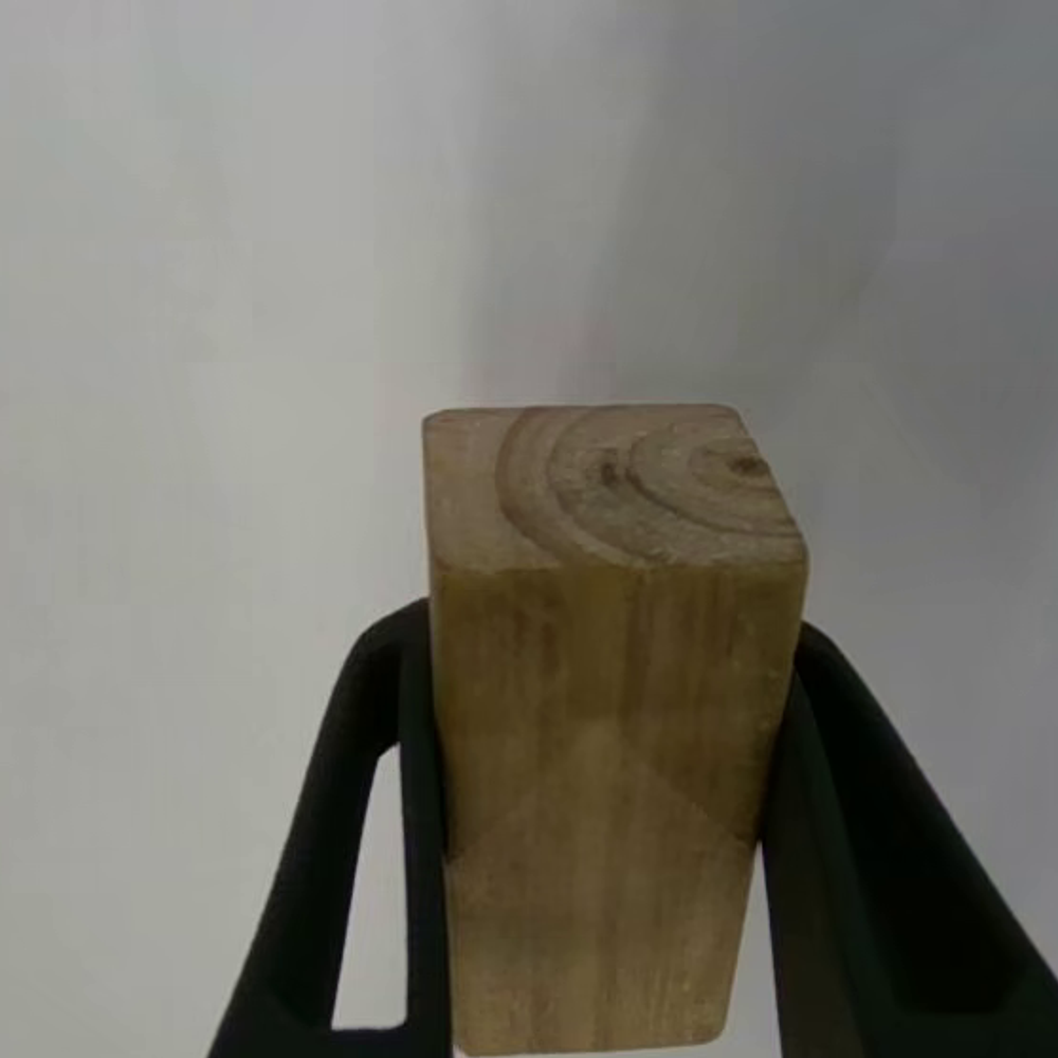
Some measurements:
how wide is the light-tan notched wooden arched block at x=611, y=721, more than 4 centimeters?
Nope.
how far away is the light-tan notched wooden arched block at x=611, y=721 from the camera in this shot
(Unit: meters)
Measured from the camera, the light-tan notched wooden arched block at x=611, y=721 is 0.103 meters away.
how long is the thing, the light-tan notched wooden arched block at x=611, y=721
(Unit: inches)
Physically, the light-tan notched wooden arched block at x=611, y=721 is about 2.5 inches in length.
